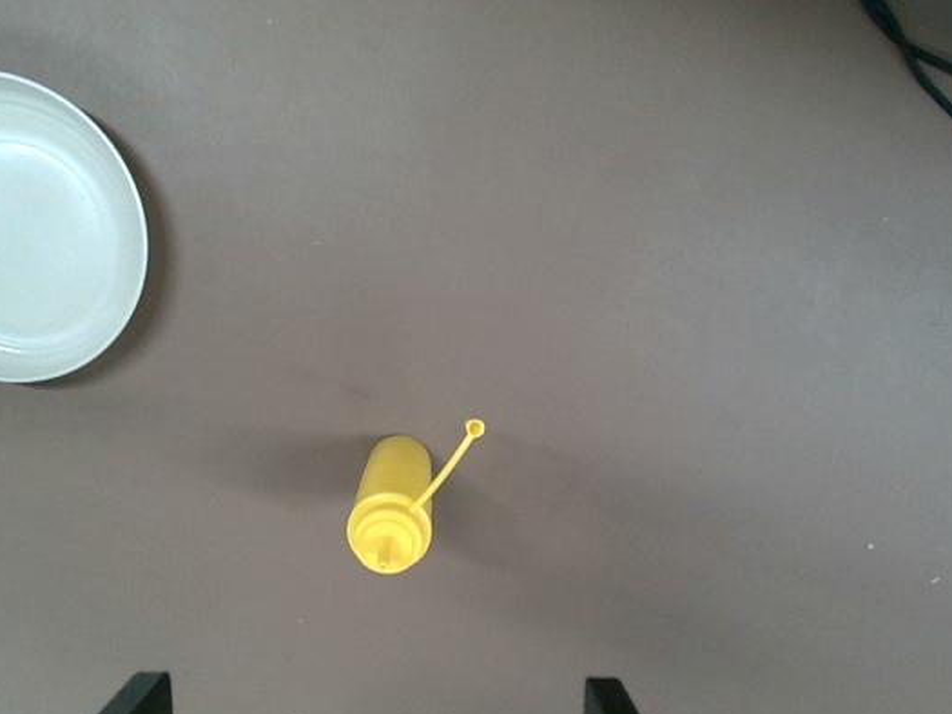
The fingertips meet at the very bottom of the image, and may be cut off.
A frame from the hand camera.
The yellow squeeze bottle at (387, 530) sits 38.2 centimeters from the camera.
